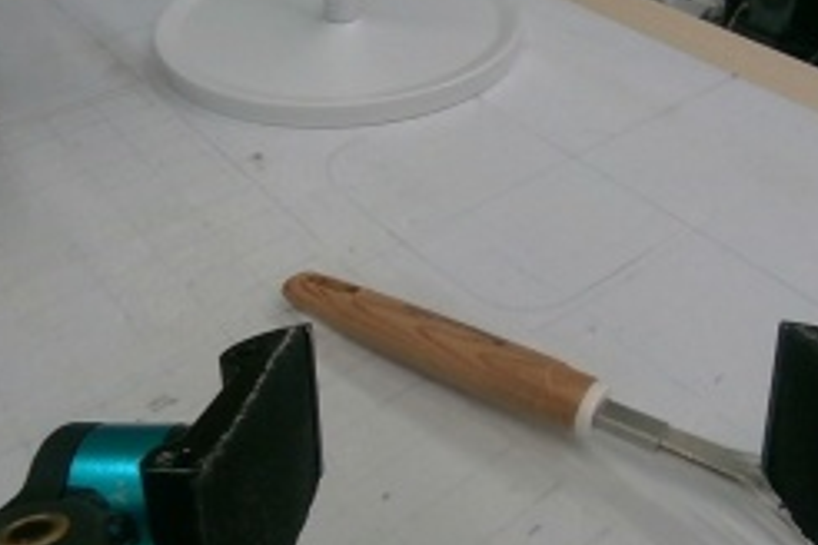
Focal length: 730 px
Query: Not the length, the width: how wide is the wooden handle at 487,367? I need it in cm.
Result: approx. 2.0 centimetres
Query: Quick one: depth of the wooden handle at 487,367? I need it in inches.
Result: approx. 8.8 inches
